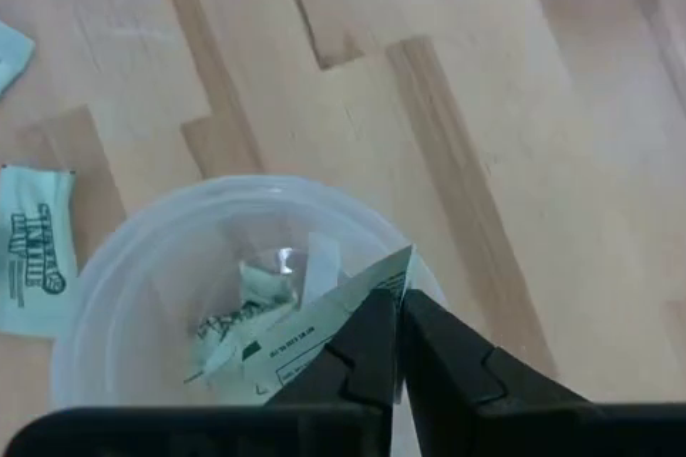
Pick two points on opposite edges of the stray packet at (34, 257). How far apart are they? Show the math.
True span ≈ 6.0 cm
Endpoints: (29, 334), (41, 171)
Span in pixels = sqrt((41 - 29)^2 + (334 - 171)^2) = 163 px
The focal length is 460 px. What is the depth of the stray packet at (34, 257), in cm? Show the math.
Distance = focal length * true span / span in pixels = 460 * 6.0 / 163 = 16.9 cm
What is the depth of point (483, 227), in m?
0.171
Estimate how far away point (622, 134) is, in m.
0.172
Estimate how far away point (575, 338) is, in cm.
17.0
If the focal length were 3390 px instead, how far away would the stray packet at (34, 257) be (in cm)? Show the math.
Distance = focal length * true span / span in pixels = 3390 * 6.0 / 163 = 124.8 cm
